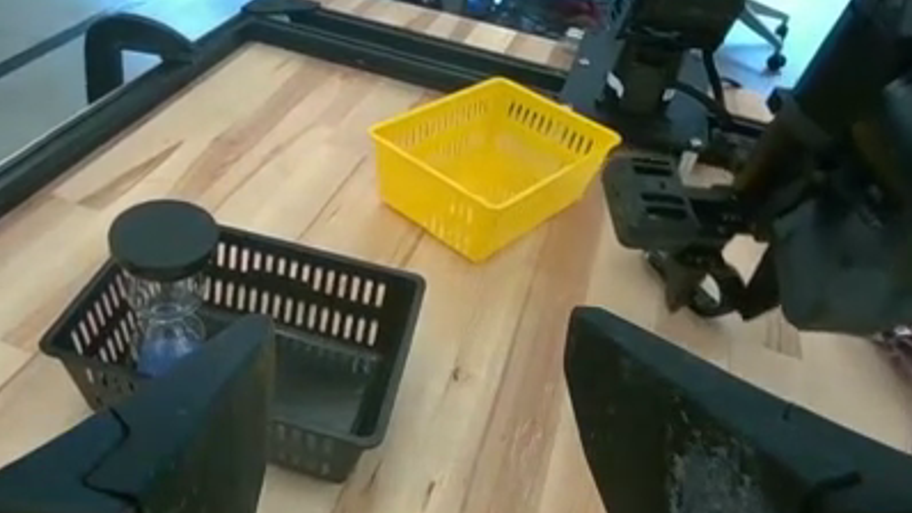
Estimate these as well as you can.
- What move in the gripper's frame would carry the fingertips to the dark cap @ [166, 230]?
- left 9.5 cm, down 6.1 cm, forward 19.9 cm
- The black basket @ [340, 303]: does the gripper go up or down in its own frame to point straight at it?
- down
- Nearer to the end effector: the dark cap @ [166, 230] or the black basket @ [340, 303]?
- the dark cap
